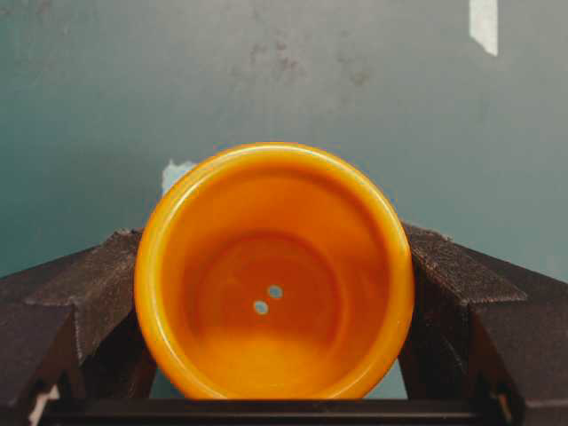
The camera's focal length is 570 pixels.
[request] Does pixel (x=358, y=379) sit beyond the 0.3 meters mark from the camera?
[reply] No
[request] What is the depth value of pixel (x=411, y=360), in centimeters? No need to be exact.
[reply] Close to 12 centimeters.
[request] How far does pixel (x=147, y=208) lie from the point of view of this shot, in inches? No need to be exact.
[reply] Maybe 8 inches.
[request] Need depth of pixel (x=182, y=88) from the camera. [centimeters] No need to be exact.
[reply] About 22 centimeters.
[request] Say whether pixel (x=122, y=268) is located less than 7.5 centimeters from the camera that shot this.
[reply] No
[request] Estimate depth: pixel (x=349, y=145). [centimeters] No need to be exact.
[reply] Close to 22 centimeters.
